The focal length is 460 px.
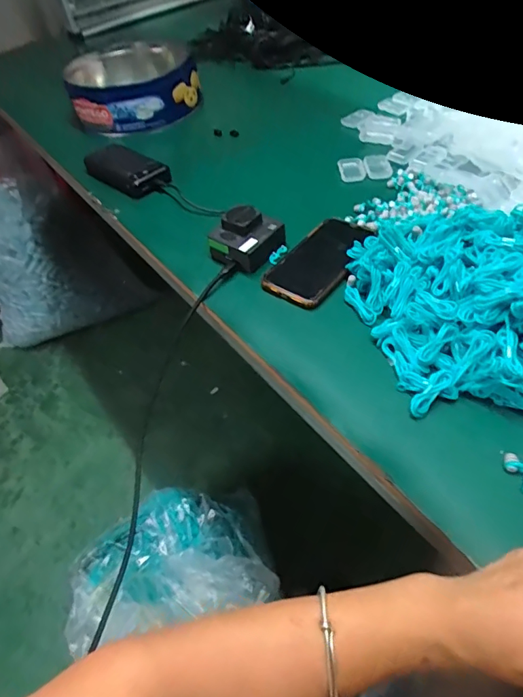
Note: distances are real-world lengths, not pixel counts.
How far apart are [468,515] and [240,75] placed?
1025 mm

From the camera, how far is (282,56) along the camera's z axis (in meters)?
1.040

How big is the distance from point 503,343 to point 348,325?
0.151 m

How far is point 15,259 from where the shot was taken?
1332 millimetres

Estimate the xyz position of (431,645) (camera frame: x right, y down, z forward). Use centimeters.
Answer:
(10.1, 17.6, 27.1)

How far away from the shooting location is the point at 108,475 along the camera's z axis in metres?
1.276

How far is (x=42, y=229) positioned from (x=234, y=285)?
0.999 meters

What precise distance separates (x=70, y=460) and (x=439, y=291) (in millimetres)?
1259

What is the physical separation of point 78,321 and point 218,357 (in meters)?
0.517

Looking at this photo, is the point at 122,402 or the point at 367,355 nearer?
the point at 367,355

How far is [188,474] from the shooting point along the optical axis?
121.1 centimetres

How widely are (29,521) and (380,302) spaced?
1167 millimetres

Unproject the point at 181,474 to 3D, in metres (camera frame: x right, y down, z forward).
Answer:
(-0.211, 0.333, 1.207)

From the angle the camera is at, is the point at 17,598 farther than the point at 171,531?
Yes

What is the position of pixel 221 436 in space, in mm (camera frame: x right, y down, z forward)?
(-111, 243, 1260)

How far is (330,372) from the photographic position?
449 millimetres

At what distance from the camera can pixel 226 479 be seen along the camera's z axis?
1224 millimetres

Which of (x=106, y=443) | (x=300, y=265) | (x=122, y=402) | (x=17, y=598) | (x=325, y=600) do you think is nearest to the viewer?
(x=325, y=600)

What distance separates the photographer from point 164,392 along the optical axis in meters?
1.463

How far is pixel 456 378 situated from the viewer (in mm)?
412

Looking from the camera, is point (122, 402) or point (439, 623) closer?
point (439, 623)

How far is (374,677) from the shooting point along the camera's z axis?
0.879 feet

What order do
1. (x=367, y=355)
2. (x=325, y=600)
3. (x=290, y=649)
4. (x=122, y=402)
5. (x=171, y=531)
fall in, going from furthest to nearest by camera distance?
(x=122, y=402)
(x=171, y=531)
(x=367, y=355)
(x=325, y=600)
(x=290, y=649)
